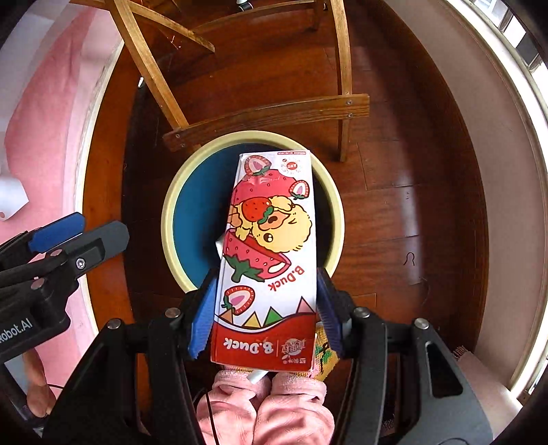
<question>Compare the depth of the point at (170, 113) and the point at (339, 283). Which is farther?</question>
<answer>the point at (339, 283)</answer>
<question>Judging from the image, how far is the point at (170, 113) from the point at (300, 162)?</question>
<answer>34.5 centimetres</answer>
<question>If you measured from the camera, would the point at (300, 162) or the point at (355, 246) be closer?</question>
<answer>the point at (300, 162)</answer>
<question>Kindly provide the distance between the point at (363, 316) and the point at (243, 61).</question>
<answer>82.3 centimetres</answer>
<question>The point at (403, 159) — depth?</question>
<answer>46.8 centimetres</answer>
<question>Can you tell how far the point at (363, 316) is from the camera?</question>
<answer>7.1 centimetres</answer>
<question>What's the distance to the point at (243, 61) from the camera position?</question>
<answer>61.6 centimetres</answer>
